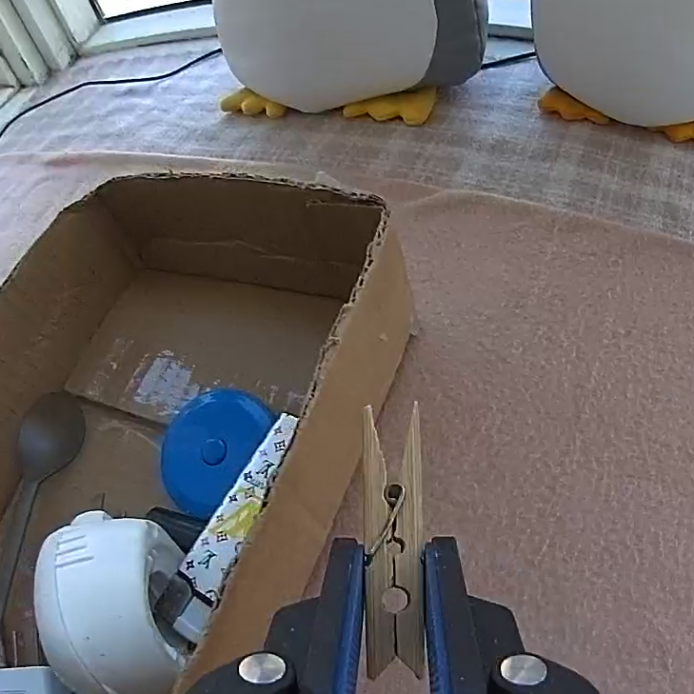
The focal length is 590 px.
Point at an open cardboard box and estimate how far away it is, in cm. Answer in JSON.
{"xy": [362, 352], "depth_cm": 18.4}
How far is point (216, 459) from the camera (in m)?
0.20
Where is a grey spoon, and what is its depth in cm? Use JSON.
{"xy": [48, 447], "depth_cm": 23.0}
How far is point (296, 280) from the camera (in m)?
0.25
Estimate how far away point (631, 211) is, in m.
0.26
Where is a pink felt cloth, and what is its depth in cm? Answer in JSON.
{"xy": [676, 457], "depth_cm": 19.8}
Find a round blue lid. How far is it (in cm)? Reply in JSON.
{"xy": [216, 452], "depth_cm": 20.6}
